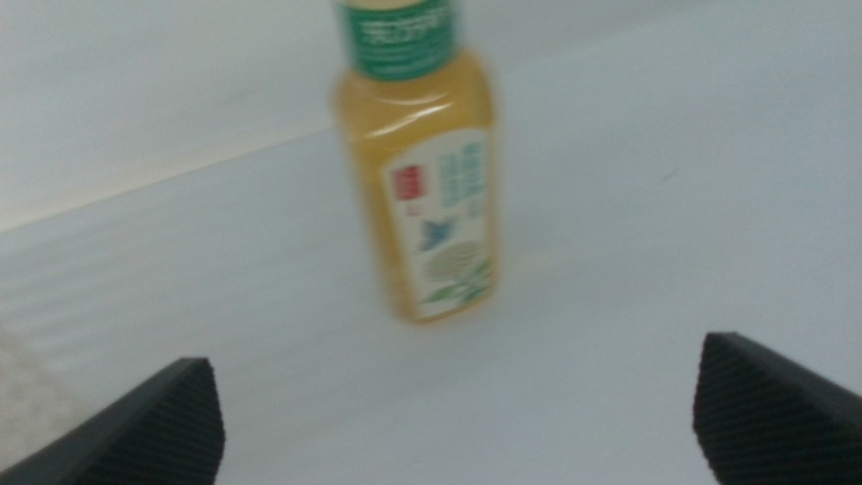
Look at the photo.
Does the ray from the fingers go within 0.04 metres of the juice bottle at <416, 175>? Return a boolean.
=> true
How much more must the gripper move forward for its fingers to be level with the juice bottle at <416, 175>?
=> 13.0 centimetres
